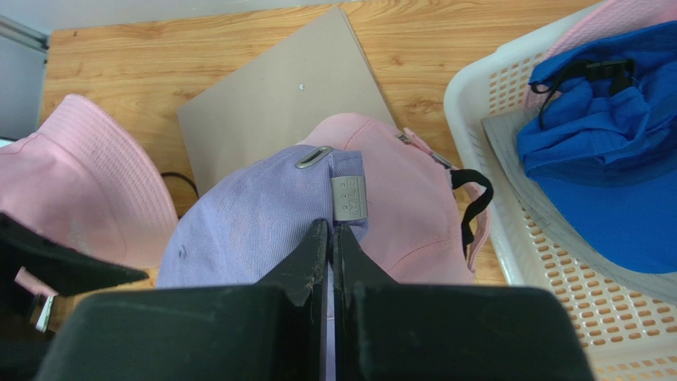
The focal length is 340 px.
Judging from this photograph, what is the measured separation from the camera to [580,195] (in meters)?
0.314

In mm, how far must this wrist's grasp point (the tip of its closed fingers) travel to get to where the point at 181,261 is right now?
70

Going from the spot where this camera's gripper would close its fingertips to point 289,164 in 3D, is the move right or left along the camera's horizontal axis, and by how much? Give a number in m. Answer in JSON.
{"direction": "left", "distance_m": 0.020}

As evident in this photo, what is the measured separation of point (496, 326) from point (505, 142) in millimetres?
360

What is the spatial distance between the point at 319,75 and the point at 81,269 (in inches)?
13.94

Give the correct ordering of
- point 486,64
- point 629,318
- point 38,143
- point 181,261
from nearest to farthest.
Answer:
point 181,261 < point 486,64 < point 629,318 < point 38,143

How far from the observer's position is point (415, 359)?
3.0 cm

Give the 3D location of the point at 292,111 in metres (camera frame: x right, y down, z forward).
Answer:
(-0.059, -0.109, 0.483)

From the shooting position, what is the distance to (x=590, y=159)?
31.6 cm

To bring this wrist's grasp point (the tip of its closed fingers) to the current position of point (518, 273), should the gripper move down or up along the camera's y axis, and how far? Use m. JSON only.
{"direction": "down", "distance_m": 0.056}

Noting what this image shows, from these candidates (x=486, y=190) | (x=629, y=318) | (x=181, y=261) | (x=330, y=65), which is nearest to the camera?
(x=181, y=261)

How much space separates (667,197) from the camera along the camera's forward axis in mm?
292

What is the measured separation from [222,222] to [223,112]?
41.6cm

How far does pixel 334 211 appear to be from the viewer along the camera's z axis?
5.85 inches

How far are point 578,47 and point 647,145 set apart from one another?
0.365 ft

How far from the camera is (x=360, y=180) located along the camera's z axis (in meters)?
0.153

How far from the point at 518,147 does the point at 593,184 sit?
7.5cm

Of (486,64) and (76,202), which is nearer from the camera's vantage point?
(486,64)

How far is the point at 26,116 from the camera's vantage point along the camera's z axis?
2.338 ft

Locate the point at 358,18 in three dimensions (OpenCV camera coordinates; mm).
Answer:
(34, -235, 468)

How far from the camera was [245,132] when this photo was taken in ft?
1.659

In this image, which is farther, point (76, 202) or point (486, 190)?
point (76, 202)

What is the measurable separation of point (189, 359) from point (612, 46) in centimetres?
36.0

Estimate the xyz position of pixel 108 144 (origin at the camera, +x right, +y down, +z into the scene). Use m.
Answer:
(-0.248, -0.049, 0.372)

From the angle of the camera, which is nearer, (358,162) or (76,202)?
(358,162)

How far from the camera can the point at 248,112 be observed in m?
0.509

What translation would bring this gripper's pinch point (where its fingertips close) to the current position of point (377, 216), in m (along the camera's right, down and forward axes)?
(0.026, -0.002, 0.047)
